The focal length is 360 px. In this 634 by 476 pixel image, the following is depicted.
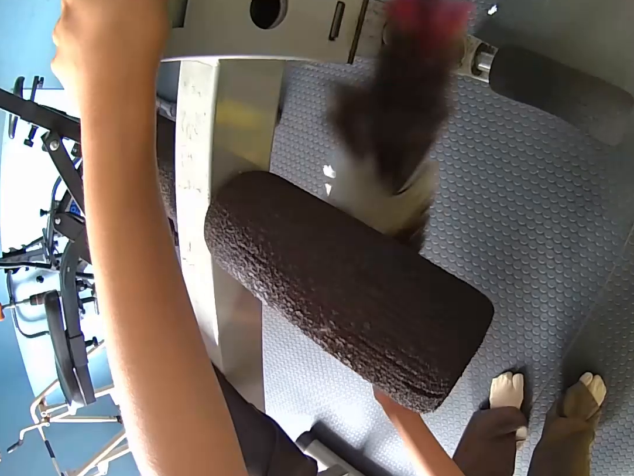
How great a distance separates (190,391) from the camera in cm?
15.5

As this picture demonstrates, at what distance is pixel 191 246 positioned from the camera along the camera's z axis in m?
0.253

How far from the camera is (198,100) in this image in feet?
0.638

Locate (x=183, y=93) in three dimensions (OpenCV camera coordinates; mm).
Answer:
(-88, -91, 206)

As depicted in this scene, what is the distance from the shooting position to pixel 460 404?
82.4 cm

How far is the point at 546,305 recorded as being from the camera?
67.9cm

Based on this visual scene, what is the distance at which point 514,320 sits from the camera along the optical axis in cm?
72.4

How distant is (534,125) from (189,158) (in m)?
0.743

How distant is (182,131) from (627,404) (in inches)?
38.55

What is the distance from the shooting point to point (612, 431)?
22.14 inches

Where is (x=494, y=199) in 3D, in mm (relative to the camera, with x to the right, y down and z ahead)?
(398, -94, 750)

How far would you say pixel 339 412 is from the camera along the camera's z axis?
1127 millimetres

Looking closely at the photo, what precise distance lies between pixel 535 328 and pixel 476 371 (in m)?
0.192

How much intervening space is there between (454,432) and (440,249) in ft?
1.704

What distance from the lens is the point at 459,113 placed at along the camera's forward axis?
30.74 inches

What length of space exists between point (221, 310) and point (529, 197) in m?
0.700

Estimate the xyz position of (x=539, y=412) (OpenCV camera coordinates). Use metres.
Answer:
(0.534, 0.436, 0.694)
